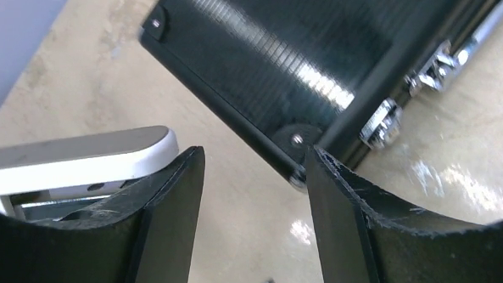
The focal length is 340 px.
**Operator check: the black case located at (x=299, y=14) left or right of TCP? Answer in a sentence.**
Measured against the claw, the black case located at (x=299, y=14) lies right.

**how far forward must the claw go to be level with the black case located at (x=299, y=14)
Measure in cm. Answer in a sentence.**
Depth-wise, along the approach, the black case located at (x=299, y=14) lies in front of the fingers by 10 centimeters.

